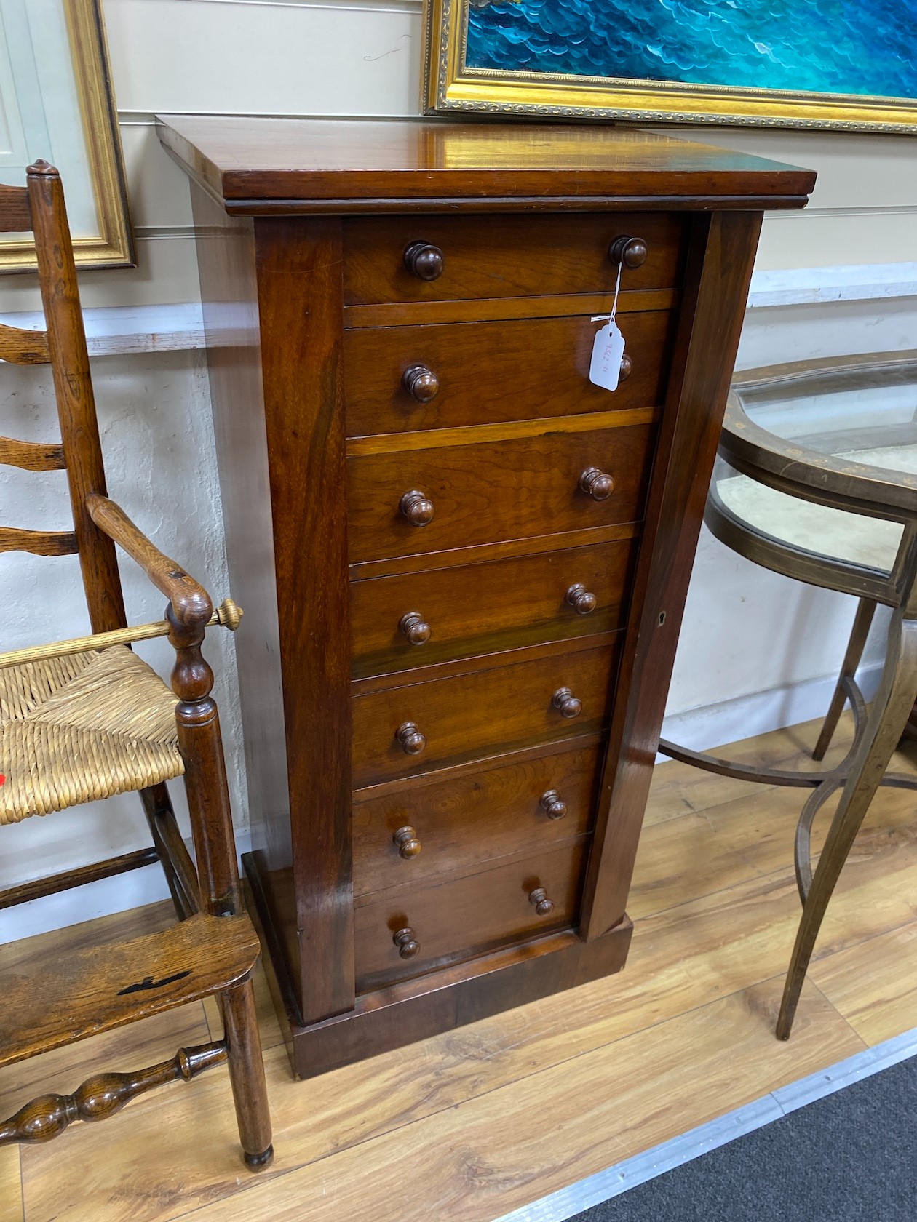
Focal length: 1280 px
Query: How long is the plinth base of chest at (x=433, y=990) please?
Result: about 0.56 m
Query: Wider than 1.1 m? I mean the mahogany wellington chest at (x=454, y=535).
Result: nope
Query: Next, the distance between the chair arm rest at (x=153, y=562) and the mahogany wellington chest at (x=454, y=535).
Result: about 0.38 m
Query: what length is the mahogany wellington chest at (x=454, y=535)
Result: about 1.19 m
